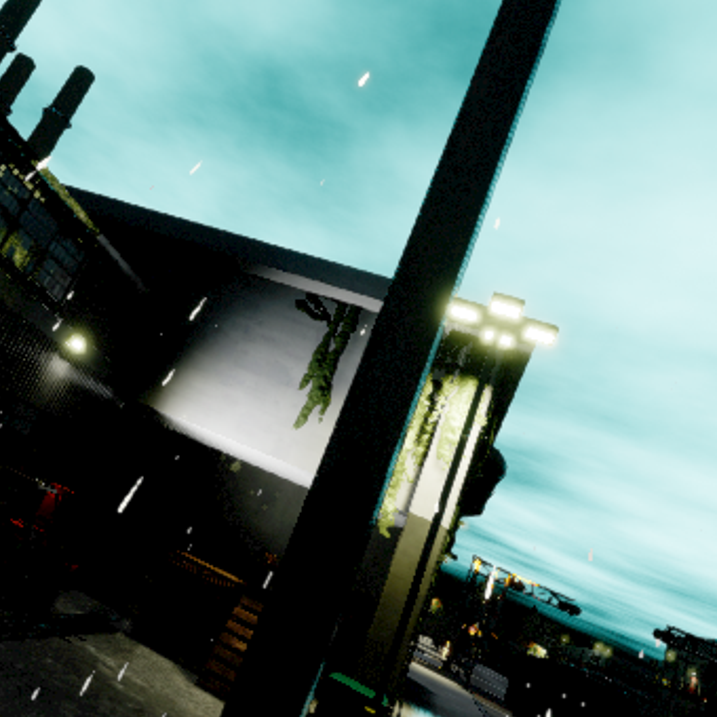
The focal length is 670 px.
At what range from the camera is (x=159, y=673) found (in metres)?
13.2

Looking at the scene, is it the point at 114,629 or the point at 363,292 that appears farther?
the point at 363,292

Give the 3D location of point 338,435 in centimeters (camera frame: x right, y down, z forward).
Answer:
(-7, 21, 194)

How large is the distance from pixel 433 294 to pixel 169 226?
19.8m

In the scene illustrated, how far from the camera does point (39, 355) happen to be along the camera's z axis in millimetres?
14696

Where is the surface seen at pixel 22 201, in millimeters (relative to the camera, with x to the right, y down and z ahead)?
(-6924, -3234, 12658)

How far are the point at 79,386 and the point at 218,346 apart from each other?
15.0ft

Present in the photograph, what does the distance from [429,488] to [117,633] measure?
26.5 ft

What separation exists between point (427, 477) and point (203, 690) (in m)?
7.26

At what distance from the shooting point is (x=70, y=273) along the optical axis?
14999 millimetres

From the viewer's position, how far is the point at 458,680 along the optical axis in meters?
53.7

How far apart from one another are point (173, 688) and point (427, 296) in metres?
12.8

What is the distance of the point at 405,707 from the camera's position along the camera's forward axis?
81.2ft

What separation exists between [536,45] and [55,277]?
14395 mm

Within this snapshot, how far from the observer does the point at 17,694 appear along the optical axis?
337 inches

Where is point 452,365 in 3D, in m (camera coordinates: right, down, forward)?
(2.31, 0.08, 18.75)

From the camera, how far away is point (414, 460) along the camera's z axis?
18551mm

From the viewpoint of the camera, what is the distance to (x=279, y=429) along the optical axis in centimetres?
1905

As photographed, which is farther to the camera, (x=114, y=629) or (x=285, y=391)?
(x=285, y=391)

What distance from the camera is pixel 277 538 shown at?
22.0 meters
